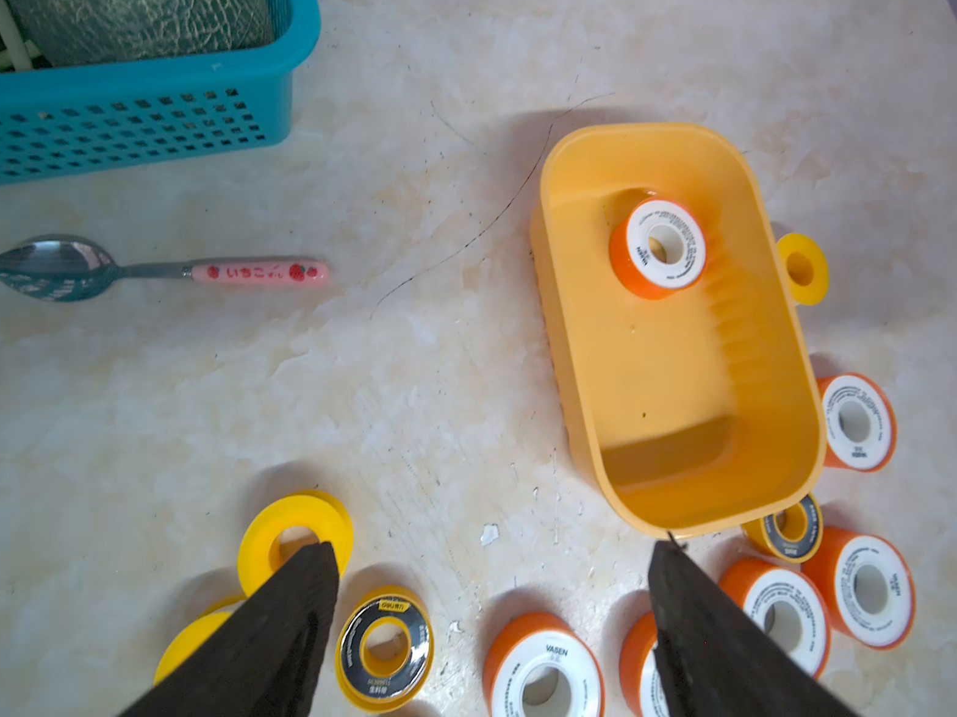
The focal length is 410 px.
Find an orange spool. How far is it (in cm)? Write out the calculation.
Position in the image: (859, 570)
Opposite edges: (839, 630), (886, 541)
Apparent size = sqrt((886 - 839)**2 + (630 - 541)**2) = 101 px
True size ~ 7.1 cm
Depth = focal length * true size / apparent size = 410 * 7.1 / 101 = 28.8 cm
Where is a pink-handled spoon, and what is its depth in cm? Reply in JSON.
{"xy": [61, 268], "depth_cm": 23.3}
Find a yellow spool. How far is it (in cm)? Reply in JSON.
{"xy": [806, 263], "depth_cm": 33.7}
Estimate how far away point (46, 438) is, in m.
0.232
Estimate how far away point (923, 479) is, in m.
0.342
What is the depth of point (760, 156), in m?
0.370
